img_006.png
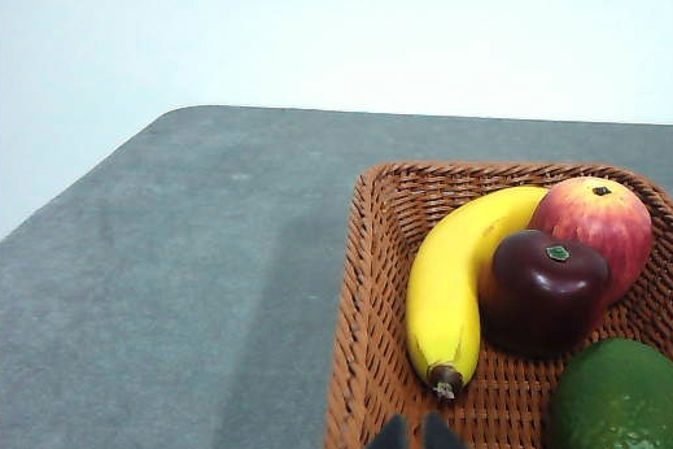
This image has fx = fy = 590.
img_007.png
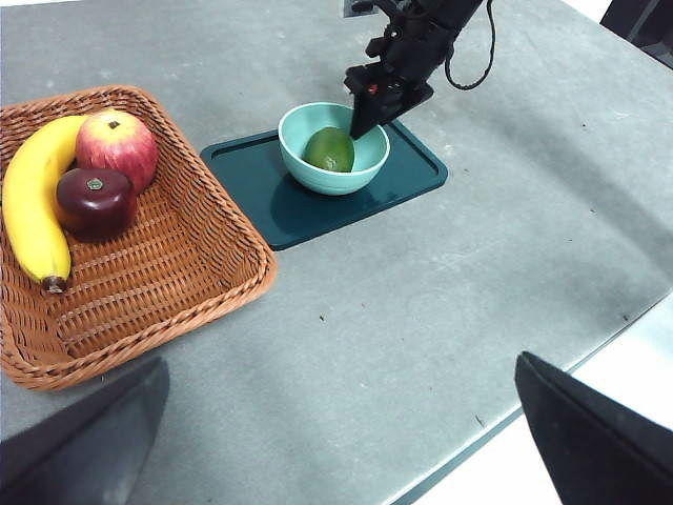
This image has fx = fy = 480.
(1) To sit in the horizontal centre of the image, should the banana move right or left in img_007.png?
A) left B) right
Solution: B
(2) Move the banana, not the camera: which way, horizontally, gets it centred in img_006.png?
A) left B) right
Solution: A
